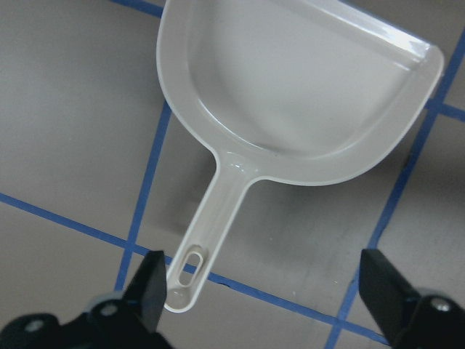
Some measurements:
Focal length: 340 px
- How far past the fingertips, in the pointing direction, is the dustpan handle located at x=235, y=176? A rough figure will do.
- Still 0.13m.
